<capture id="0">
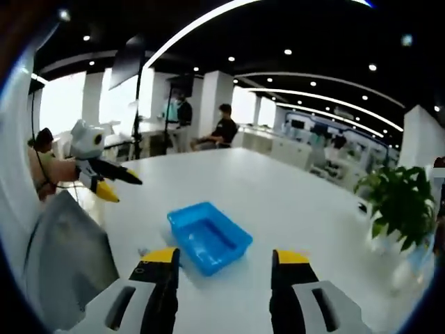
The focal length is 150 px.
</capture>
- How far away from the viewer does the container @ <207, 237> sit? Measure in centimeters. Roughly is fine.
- roughly 34cm
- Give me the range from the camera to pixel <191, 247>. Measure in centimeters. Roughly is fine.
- roughly 26cm
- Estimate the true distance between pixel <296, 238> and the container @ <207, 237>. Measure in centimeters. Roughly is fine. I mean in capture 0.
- roughly 25cm
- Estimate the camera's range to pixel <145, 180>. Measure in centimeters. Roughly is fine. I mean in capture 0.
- roughly 55cm
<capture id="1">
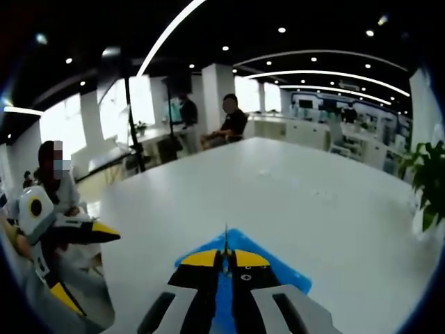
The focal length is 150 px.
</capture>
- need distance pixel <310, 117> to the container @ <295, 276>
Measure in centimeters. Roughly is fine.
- roughly 542cm
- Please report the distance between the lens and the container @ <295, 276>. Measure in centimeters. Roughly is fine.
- roughly 15cm
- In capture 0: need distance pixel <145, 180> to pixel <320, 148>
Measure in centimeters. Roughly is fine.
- roughly 220cm
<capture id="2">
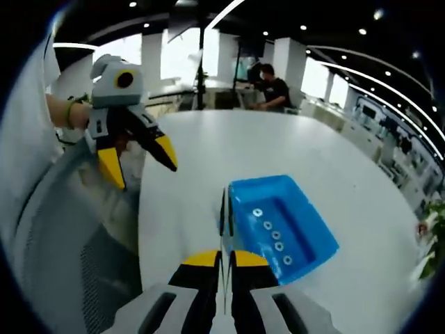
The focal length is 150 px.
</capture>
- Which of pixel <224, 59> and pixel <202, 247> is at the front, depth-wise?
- pixel <202, 247>
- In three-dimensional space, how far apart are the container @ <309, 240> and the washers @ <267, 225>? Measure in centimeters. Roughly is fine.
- roughly 8cm
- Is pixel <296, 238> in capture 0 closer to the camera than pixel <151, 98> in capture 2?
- yes
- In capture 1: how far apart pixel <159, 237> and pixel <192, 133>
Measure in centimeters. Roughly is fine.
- roughly 206cm
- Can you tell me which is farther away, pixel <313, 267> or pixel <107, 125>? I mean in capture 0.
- pixel <107, 125>
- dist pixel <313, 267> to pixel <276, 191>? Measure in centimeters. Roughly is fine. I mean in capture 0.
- roughly 40cm
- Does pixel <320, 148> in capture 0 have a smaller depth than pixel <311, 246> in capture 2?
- no
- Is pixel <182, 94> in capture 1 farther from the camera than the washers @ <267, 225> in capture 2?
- yes
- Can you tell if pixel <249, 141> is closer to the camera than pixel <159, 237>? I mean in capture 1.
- no
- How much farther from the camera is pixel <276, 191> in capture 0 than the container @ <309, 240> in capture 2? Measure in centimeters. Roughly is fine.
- 43cm
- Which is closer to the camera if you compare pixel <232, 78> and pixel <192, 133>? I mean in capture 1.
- pixel <192, 133>
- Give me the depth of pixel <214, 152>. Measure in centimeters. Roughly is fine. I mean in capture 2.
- roughly 40cm
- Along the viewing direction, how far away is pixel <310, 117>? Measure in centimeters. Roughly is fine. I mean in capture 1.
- roughly 416cm
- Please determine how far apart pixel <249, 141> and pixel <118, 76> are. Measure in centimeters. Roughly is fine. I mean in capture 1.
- roughly 391cm
